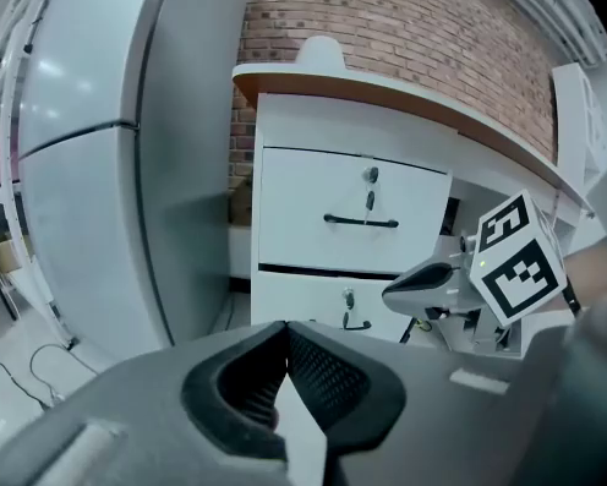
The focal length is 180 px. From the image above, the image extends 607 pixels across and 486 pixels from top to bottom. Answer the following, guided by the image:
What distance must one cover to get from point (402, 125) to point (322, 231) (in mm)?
206

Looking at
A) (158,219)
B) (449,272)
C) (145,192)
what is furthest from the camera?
(158,219)

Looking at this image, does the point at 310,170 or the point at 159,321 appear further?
the point at 159,321

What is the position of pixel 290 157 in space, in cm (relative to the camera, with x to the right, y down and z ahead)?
(-1.6, -11.9, 24.1)

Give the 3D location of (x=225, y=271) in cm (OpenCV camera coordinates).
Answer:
(-35.8, 13.4, 81.1)

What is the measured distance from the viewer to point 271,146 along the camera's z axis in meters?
0.240

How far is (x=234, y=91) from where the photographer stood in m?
0.626

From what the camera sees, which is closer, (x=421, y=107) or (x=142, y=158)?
(x=421, y=107)

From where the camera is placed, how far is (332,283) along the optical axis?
0.310 m

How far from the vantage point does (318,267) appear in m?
0.304

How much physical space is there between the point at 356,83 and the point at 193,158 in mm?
433

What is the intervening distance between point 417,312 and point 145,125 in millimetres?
483

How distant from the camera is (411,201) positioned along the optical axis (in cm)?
27.2

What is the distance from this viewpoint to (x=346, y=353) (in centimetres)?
7.3

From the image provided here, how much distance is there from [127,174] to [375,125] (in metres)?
0.383

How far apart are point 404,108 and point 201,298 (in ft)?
2.324

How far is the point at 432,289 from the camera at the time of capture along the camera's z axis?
17.4 cm

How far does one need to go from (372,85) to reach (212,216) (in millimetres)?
598

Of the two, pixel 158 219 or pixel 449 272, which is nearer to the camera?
pixel 449 272

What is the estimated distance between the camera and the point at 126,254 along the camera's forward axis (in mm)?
229

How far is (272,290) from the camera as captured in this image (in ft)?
1.023

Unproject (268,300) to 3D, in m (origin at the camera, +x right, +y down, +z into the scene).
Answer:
(-0.061, 0.103, 0.318)

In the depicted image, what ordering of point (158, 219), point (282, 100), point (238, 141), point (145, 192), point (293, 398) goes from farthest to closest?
point (238, 141) → point (293, 398) → point (158, 219) → point (145, 192) → point (282, 100)
